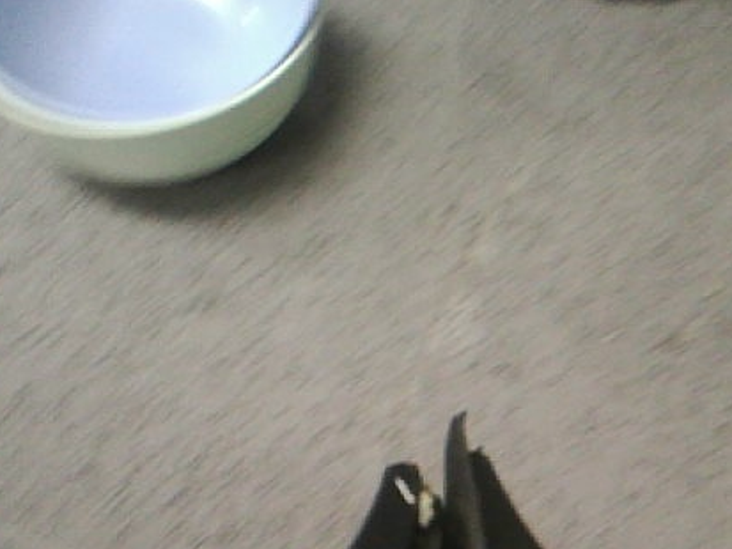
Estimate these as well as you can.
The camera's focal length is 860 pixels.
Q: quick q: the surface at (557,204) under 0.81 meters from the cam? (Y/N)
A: Y
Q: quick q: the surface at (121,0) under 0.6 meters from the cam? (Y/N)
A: Y
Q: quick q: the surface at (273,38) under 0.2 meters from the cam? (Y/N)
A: N
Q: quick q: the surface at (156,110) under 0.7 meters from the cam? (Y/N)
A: Y
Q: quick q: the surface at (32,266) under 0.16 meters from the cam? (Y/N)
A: N
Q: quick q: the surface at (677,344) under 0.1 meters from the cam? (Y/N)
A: N
